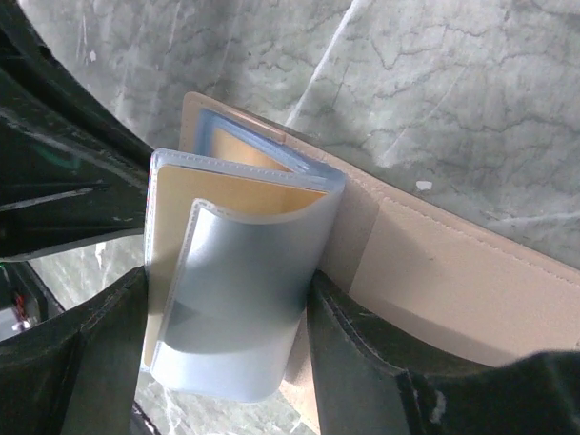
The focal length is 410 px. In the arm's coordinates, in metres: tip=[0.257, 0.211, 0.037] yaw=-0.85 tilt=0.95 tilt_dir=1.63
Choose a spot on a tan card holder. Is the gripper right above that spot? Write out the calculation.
Tan card holder: pixel (473, 292)
Going straight down, the gripper lands at: (228, 278)
Gap right in the image ~ 0.071 m
Gap up in the image ~ 0.012 m (measured in the arm's xy plane; from this camera angle, the point appears below the landing spot)
Image right, in the arm's axes = (cos(yaw), sin(yaw)) = (cos(-0.85), sin(-0.85)) = (0.660, -0.751)
Image up, in the arm's axes = (-sin(yaw), cos(yaw)) = (0.751, 0.660)
Move = gap right * image right + gap up * image up = 0.071 * (0.660, -0.751) + 0.012 * (0.751, 0.660) = (0.056, -0.045) m
Goal = tip + move = (0.257, 0.211) + (0.056, -0.045) = (0.313, 0.166) m
Length of the move = sqrt(0.056**2 + (-0.045)**2) = 0.072 m
Lined up (within 0.02 m)? 0.072 >= 0.02, so no
